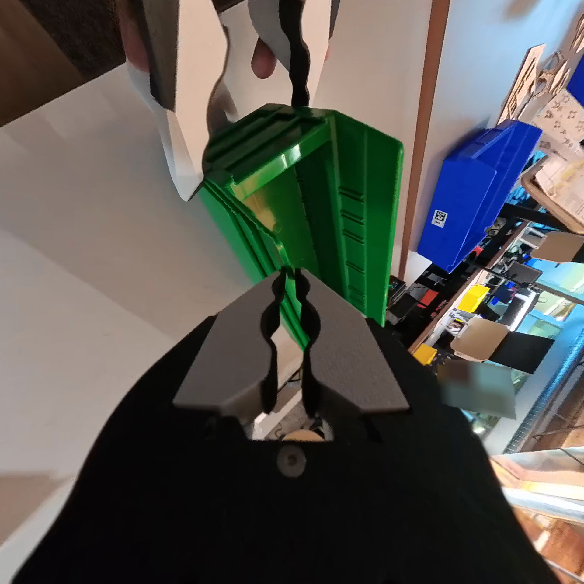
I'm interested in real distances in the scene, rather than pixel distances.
dist the spot at column 183, row 29 to the spot at column 255, row 21?
Answer: 0.105 meters
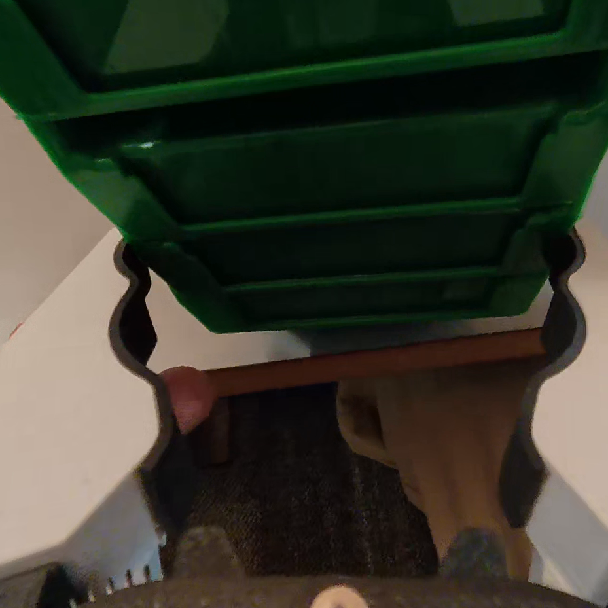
dist the spot at column 360, row 122 to the spot at column 533, row 65?
Answer: 0.029 meters
